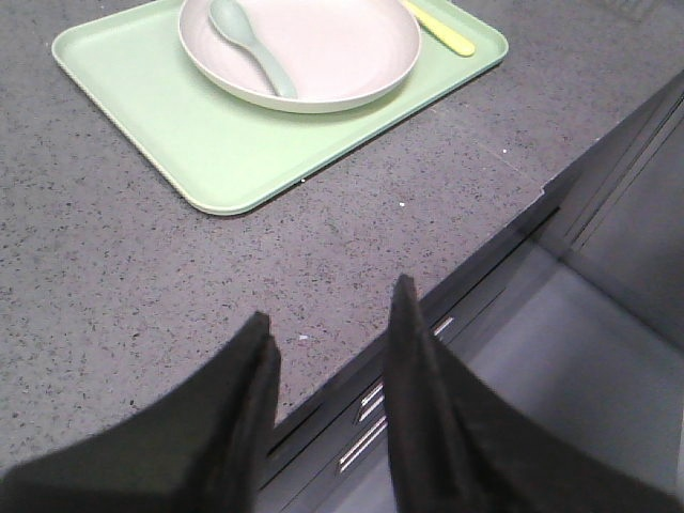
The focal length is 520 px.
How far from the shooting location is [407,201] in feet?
1.359

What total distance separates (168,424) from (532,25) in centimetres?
62.6

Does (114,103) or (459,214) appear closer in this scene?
(459,214)

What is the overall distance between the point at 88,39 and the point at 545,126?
0.430 m

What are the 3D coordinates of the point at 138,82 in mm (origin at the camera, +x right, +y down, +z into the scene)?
(-179, -131, 461)

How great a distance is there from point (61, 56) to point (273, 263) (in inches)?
11.11

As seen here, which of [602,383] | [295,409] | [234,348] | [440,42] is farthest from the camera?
[602,383]

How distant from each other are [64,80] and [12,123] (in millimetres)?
62

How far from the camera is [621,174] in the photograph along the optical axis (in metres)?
0.908

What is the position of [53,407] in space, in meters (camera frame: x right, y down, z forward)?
(-0.161, 0.097, 0.294)

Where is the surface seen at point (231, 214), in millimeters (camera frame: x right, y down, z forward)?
(-81, -13, 380)

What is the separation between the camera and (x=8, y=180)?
1.268ft

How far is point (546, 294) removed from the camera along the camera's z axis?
1267 mm

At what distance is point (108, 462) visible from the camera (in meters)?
0.063

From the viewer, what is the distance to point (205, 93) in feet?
1.514

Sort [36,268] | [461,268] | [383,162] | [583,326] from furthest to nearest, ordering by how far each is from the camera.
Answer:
1. [583,326]
2. [383,162]
3. [461,268]
4. [36,268]

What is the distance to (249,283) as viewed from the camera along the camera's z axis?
1.162 feet

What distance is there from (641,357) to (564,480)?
1325 millimetres

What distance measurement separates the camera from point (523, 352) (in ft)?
3.843

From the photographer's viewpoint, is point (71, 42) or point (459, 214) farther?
point (71, 42)

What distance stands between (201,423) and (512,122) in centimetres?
46.7

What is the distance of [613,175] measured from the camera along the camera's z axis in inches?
35.62

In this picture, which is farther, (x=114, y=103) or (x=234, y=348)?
(x=114, y=103)
